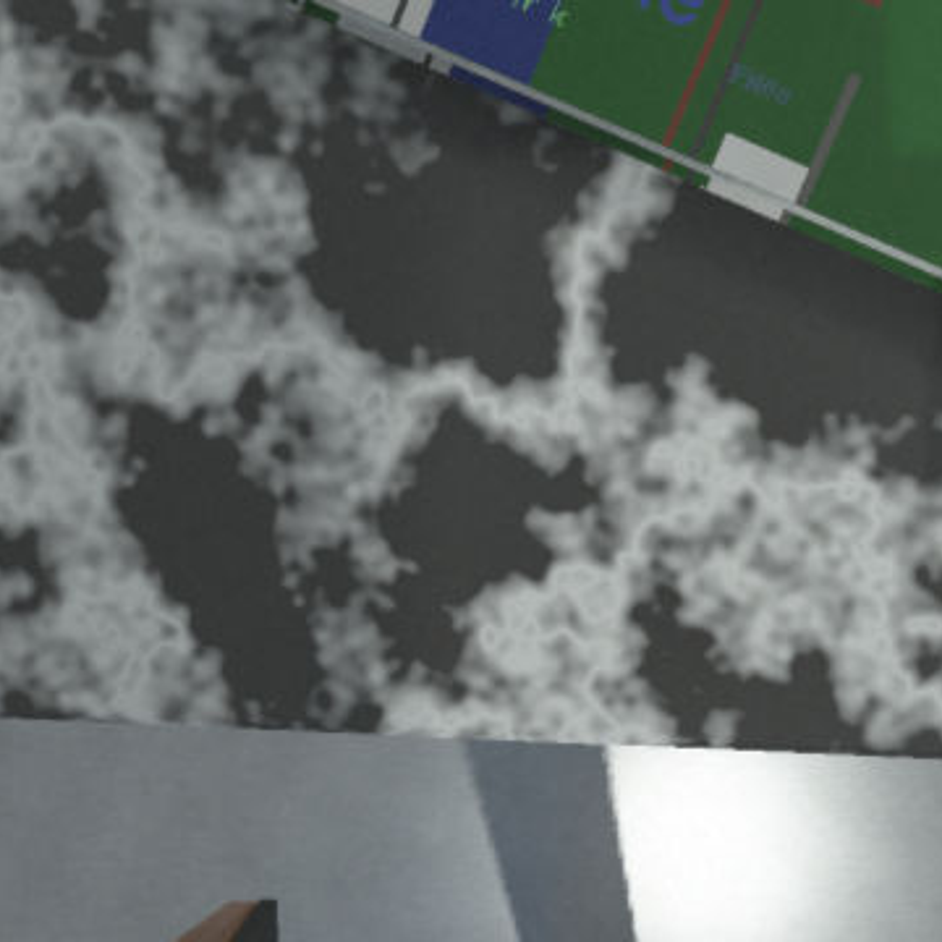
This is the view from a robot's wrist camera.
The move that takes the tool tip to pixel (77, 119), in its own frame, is 9.0cm to the left, 10.3cm up and 5.7cm forward.
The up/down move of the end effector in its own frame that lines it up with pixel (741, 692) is 1.2cm up.
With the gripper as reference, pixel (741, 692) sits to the right.
